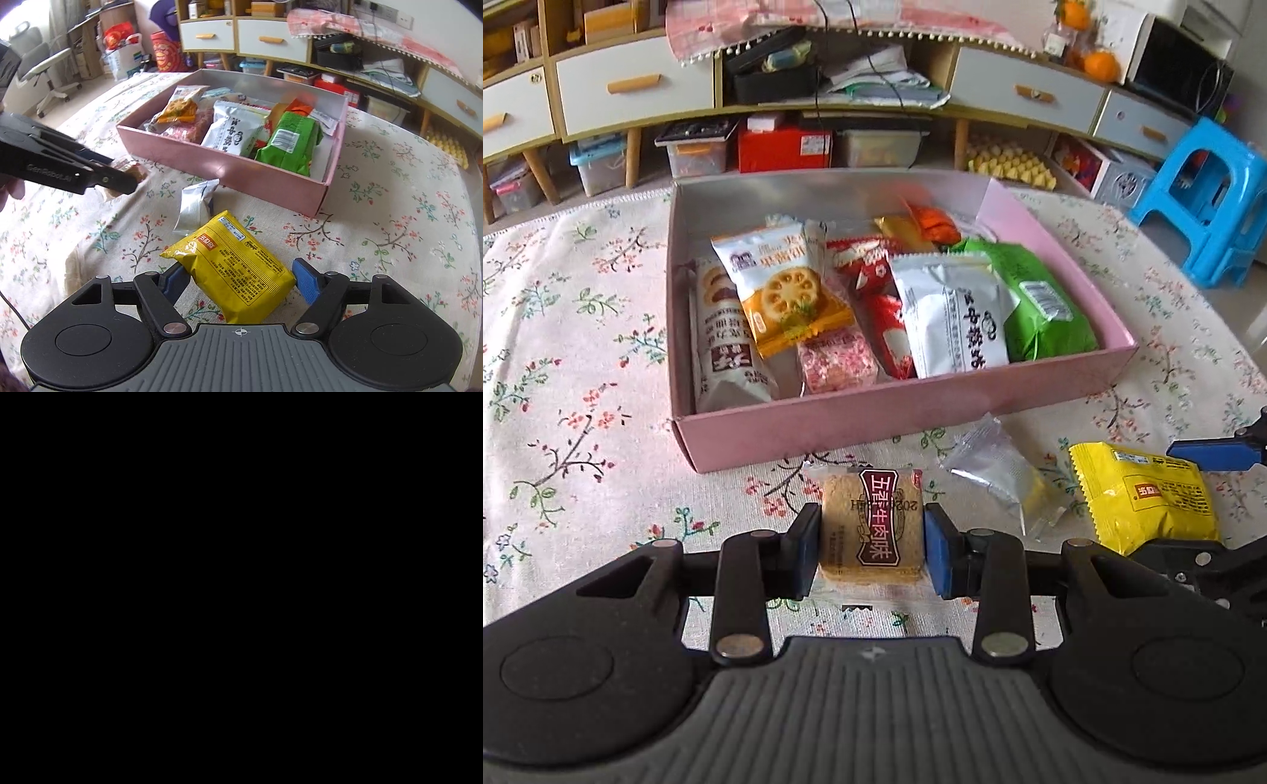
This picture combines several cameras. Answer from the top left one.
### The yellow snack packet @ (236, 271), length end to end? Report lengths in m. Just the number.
0.064

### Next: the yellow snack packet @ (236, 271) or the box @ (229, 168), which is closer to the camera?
yellow snack packet

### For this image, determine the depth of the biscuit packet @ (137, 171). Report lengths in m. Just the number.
0.189

